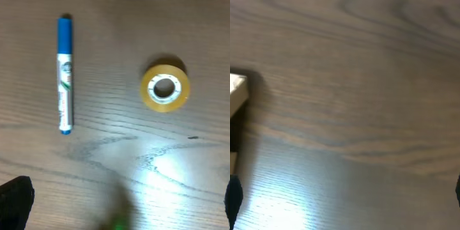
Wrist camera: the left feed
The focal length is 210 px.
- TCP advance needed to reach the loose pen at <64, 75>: 17.2 centimeters
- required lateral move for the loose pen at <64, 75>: left
